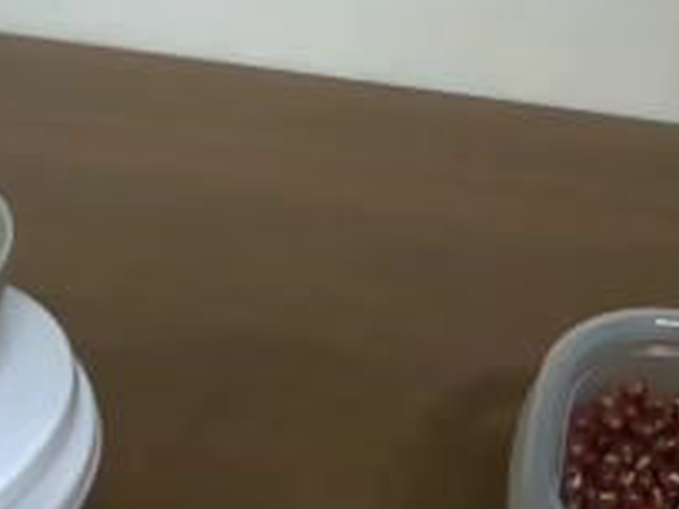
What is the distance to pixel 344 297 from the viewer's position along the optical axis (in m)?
0.448

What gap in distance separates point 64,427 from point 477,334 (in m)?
0.165

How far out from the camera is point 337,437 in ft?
1.230

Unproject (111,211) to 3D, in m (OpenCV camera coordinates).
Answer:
(-0.100, -0.020, 0.504)

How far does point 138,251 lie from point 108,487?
14.3 centimetres

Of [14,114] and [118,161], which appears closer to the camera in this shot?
[118,161]

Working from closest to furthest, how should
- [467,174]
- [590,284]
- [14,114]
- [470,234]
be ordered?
1. [590,284]
2. [470,234]
3. [467,174]
4. [14,114]

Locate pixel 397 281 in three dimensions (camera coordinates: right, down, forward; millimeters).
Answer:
(26, 11, 458)

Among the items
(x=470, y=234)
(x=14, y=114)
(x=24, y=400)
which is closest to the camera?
(x=24, y=400)

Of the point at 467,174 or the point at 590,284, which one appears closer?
the point at 590,284

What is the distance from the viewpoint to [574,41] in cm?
59.4

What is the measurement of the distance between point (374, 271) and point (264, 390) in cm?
9.1

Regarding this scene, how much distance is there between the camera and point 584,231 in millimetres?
496

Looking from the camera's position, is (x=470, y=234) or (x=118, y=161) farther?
(x=118, y=161)

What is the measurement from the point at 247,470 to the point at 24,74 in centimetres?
35.6

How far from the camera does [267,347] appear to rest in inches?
16.45

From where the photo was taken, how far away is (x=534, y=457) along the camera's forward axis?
0.839 feet

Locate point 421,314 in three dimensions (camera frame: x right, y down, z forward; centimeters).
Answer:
(3.4, 2.4, 43.9)

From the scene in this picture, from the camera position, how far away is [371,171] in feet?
1.776

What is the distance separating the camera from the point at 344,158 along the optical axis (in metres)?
0.555

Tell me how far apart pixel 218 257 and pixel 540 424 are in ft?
0.764

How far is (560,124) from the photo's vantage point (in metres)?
0.598

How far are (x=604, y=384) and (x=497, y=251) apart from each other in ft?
0.613
